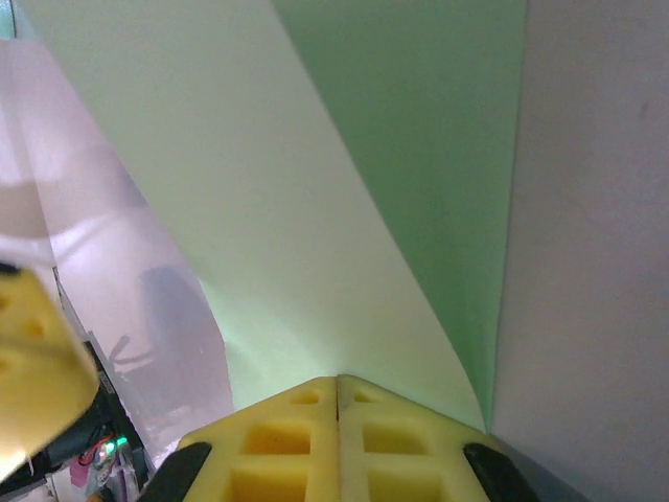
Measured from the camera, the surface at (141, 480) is 40.6 centimeters away.
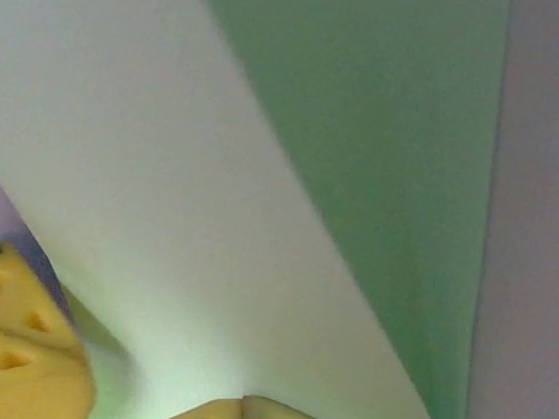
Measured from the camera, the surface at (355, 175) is 7.1 centimeters away.
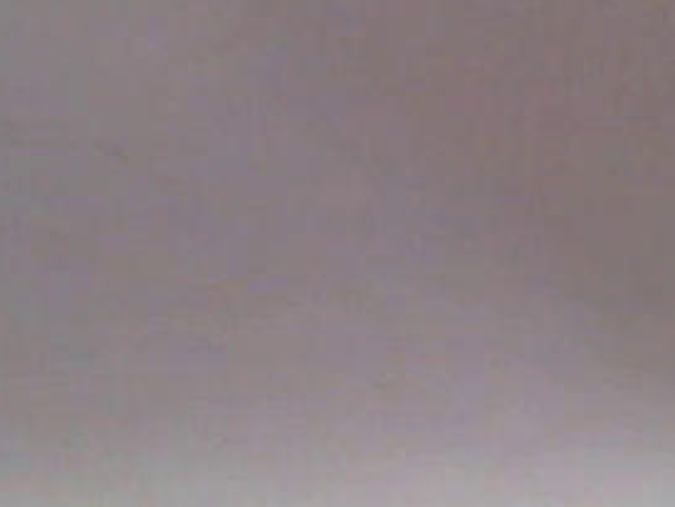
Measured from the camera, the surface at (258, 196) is 29.1 centimeters away.
